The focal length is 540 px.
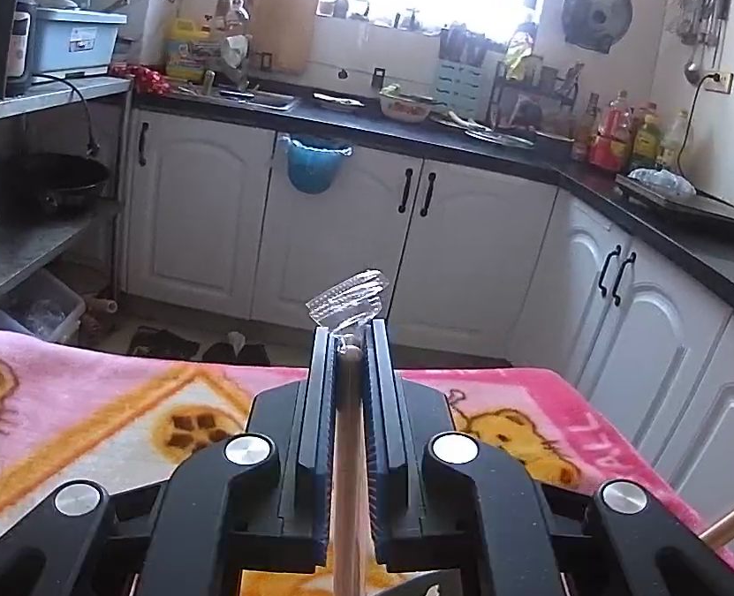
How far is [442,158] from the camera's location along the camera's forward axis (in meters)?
1.46

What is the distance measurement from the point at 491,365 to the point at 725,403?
39.16 inches

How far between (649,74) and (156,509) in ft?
7.56

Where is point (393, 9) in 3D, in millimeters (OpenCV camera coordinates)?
(110, -1079, 1846)

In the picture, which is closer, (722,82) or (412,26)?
(722,82)

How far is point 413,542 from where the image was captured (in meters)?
0.07

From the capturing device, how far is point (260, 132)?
1.41m

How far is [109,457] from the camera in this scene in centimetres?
43.4

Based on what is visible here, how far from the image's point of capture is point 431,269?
62.75 inches

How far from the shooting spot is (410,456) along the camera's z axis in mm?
80

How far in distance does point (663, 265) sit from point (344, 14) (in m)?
1.46

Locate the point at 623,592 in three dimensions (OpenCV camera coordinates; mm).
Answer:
(31, 37, 54)

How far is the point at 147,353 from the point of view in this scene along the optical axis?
1.49 metres

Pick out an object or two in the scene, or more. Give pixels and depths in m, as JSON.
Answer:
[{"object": "pink bear-print blanket", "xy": [33, 450], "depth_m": 0.408}]

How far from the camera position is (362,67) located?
1867 millimetres

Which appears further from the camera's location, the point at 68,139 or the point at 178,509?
the point at 68,139

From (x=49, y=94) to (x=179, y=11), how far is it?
3.388ft

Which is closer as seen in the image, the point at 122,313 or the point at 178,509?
the point at 178,509
